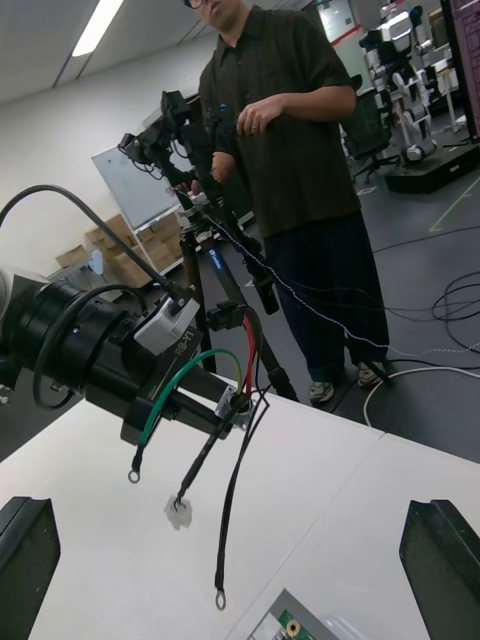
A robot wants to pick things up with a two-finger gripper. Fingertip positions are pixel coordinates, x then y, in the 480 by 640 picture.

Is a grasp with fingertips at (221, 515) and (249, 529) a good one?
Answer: Yes

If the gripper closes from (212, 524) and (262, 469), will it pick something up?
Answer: Yes

